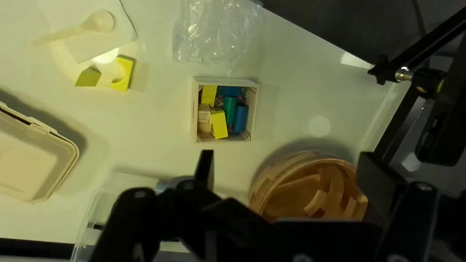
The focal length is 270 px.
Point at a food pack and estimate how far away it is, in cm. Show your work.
Location: (29, 160)
Endpoints: (6, 194), (43, 122)
Apparent span = √((43 - 6)² + (194 - 122)²) = 81 px
Physical span ≈ 14.2 cm
Distance = focal length × physical span / apparent span = 270 × 14.2 / 81 = 47.3 cm
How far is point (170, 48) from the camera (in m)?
0.54
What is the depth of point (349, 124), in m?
0.76
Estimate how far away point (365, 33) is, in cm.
139.0
